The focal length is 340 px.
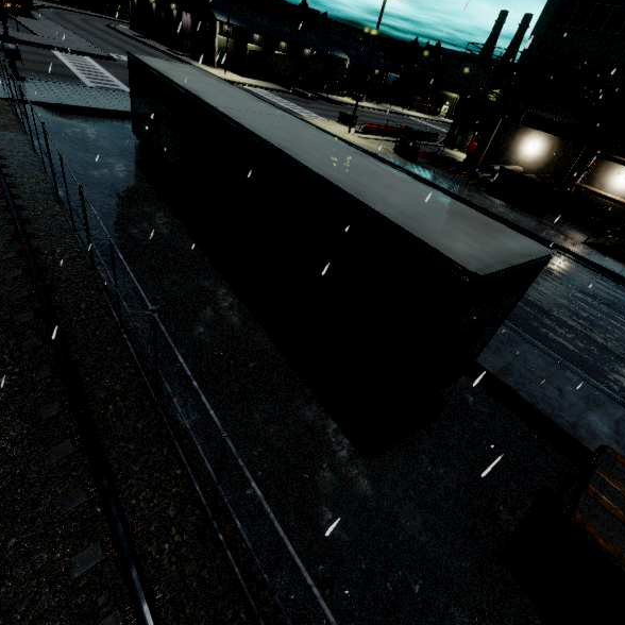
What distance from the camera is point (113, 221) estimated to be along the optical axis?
10.2 metres

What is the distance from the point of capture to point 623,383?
993cm

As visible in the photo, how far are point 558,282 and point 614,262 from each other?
691 cm

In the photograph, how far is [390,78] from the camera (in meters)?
77.3

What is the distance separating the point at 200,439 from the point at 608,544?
588cm

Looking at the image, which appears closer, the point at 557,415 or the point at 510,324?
the point at 557,415

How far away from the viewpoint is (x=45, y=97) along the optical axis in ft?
57.4

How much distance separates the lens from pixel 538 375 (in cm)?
880

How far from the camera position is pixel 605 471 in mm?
5325

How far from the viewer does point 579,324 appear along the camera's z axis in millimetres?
12183

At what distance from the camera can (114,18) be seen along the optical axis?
3047 inches

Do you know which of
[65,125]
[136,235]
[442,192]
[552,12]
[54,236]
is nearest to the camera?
[442,192]

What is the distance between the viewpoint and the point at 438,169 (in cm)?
2801

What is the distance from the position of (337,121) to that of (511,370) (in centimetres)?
3292

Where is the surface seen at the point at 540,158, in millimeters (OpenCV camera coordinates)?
(18708, -12646, 27299)

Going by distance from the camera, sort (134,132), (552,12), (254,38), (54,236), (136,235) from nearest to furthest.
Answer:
(54,236), (136,235), (134,132), (552,12), (254,38)

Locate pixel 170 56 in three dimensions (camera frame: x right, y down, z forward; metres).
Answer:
(-19.87, -35.93, 46.71)

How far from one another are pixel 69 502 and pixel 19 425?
58.5 inches

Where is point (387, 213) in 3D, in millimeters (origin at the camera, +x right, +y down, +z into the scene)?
(1130, -1505, 5059)

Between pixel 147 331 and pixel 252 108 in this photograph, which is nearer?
pixel 147 331

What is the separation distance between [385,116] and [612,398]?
54.8 meters

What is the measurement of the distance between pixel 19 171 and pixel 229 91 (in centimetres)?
711

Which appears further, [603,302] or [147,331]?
[603,302]
